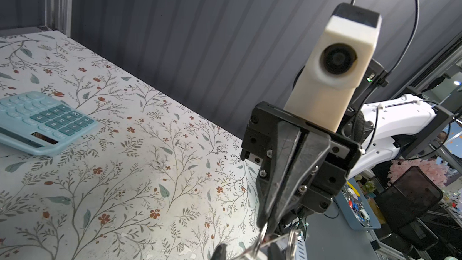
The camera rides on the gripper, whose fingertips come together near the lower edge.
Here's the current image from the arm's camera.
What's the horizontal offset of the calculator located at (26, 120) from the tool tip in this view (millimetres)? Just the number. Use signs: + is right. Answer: -357
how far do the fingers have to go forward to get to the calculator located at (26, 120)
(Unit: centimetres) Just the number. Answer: 24
